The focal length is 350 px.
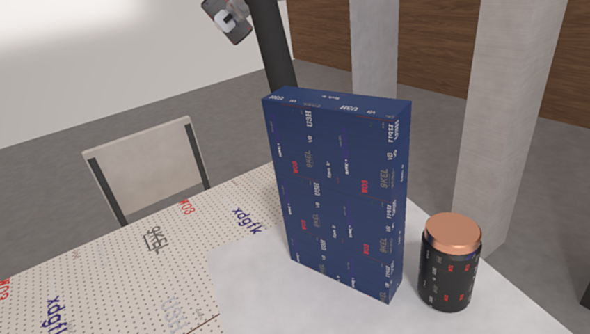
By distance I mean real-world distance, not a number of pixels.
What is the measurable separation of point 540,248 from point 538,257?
0.07 m

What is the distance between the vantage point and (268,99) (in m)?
0.43

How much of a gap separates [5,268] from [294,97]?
2.48m

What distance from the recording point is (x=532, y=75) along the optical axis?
1.23m

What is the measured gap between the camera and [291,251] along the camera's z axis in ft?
1.88

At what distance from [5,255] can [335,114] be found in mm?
2653

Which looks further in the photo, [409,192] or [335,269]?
[409,192]

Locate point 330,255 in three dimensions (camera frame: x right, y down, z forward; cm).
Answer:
(5.2, 13.2, 51.5)

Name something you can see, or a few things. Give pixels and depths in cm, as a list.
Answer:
- box (342, 183): 42.5 cm
- jar (449, 261): 41.6 cm

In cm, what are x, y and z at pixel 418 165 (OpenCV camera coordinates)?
(87.1, -1.2, 243.6)

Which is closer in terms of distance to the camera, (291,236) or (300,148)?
(300,148)

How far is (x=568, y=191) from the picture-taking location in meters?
2.01

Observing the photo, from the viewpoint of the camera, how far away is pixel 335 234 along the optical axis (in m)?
0.48

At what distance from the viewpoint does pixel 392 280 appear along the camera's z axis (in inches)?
18.82

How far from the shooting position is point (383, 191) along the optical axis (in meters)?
0.39

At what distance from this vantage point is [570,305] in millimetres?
1425

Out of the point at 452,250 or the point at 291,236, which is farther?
the point at 291,236

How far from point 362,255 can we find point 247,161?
7.779ft
